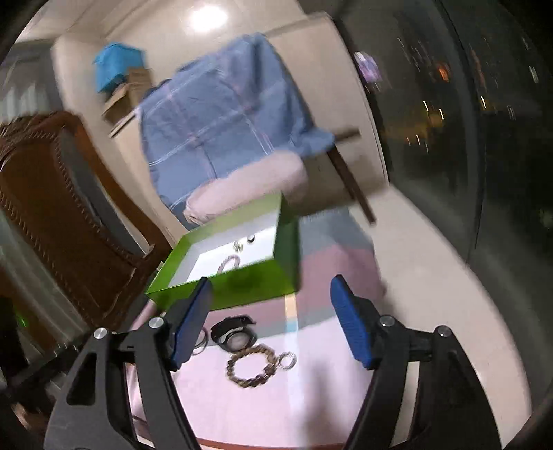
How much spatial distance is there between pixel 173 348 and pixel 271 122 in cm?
111.2

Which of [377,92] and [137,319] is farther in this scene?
[377,92]

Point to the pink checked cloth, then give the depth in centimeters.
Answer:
(311, 398), 15.7 centimeters

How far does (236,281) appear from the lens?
28.6cm

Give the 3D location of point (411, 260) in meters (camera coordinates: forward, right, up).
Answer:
(0.712, 0.549, -0.142)

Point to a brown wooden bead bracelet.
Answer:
(251, 370)

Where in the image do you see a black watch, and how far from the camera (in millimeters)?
(233,334), 234 millimeters

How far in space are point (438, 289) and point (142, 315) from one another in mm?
867

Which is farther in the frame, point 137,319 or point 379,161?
point 379,161

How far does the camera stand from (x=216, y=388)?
0.663 ft

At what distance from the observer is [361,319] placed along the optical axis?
0.250 ft

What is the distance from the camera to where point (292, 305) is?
0.908 feet

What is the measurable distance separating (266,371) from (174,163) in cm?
117.1

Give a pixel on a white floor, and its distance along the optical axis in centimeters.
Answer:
(423, 268), 65.1 centimeters

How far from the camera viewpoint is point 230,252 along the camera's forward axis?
0.47 m

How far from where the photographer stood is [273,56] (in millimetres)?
839

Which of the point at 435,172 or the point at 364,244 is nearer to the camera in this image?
the point at 364,244

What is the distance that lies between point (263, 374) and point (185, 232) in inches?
56.58

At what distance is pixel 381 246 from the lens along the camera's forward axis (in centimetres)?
85.0

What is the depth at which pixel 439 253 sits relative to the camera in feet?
2.15

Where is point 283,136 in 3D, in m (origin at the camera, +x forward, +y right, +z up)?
(1.040, 0.051, 0.460)
